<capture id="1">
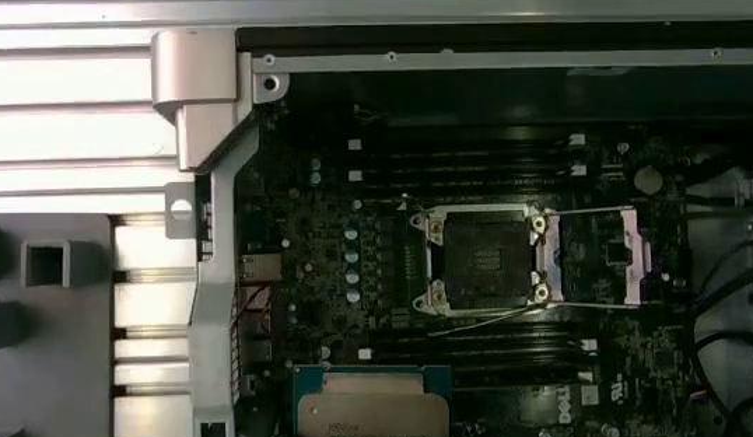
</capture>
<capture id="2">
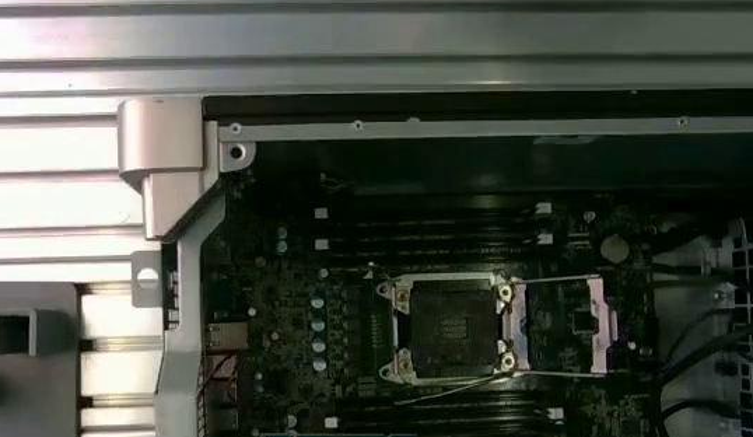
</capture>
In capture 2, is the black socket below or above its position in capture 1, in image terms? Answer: Below
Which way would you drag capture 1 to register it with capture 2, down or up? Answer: Down
